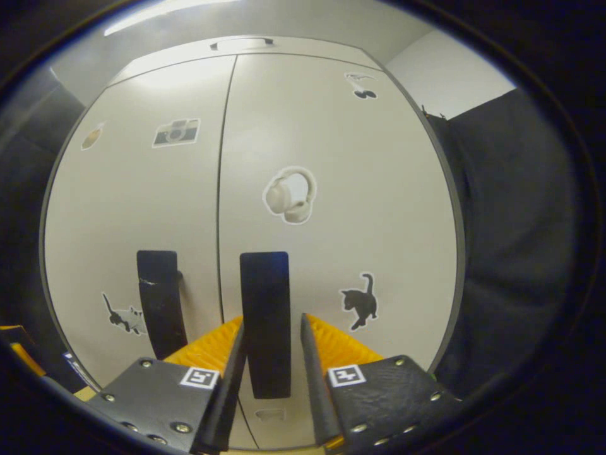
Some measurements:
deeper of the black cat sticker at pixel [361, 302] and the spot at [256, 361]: black cat sticker at pixel [361, 302]
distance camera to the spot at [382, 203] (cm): 17
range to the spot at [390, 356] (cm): 15
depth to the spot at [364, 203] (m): 0.17
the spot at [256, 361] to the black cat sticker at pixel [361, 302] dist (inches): 4
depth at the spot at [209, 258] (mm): 139
